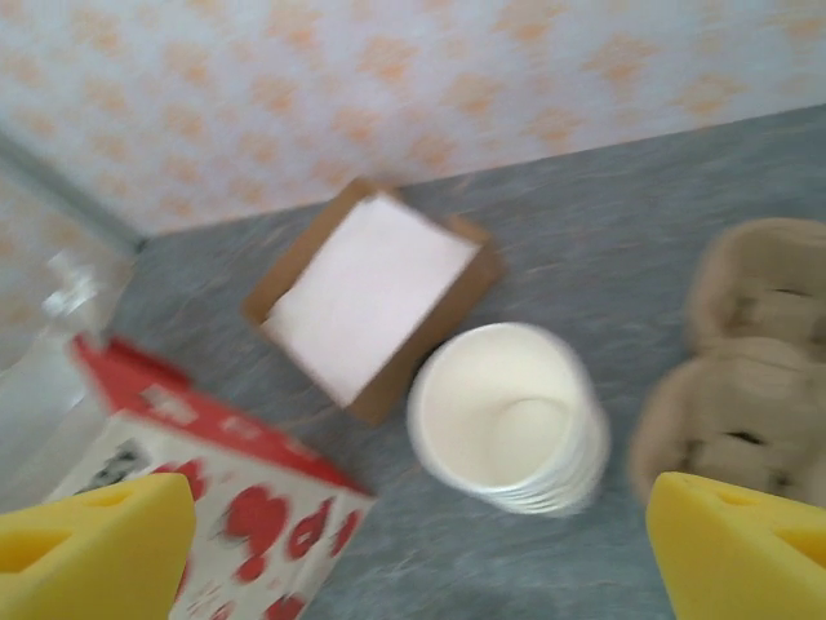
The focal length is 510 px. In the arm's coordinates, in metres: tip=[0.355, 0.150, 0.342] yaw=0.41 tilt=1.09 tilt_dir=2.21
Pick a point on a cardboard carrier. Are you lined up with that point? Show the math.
Cardboard carrier: pixel (749, 375)
Spot straight below the gripper: (611, 598)
Error right in the picture ≈ 0.109 m
Error up in the picture ≈ 0.104 m
Picture right, in the arm's axes = (cos(yaw), sin(yaw)) = (cos(0.41), sin(0.41)) = (0.917, 0.399)
Picture up, in the arm's axes = (-sin(yaw), cos(yaw)) = (-0.399, 0.917)
Move = error right × picture right + error up × picture up = 0.109 × (0.917, 0.399) + 0.104 × (-0.399, 0.917) = (0.058, 0.139) m
Goal = tip + move = (0.355, 0.150) + (0.058, 0.139) = (0.413, 0.289) m
Distance to move = √(0.058² + 0.139²) = 0.151 m
Lined up (within 0.02 m)? 0.151 ≥ 0.02, so no
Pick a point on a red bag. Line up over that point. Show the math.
Red bag: pixel (220, 504)
Spot straight below the gripper: (611, 598)
Error right in the picture ≈ -0.203 m
Error up in the picture ≈ 0.047 m
Picture right, in the arm's axes = (cos(yaw), sin(yaw)) = (cos(0.41), sin(0.41)) = (0.917, 0.399)
Picture up, in the arm's axes = (-sin(yaw), cos(yaw)) = (-0.399, 0.917)
Move = error right × picture right + error up × picture up = -0.203 × (0.917, 0.399) + 0.047 × (-0.399, 0.917) = (-0.205, -0.038) m
Goal = tip + move = (0.355, 0.150) + (-0.205, -0.038) = (0.150, 0.112) m
Distance to move = √((-0.205)² + (-0.038)²) = 0.208 m
Lined up before moving (within 0.02 m)? 0.208 ≥ 0.02, so no
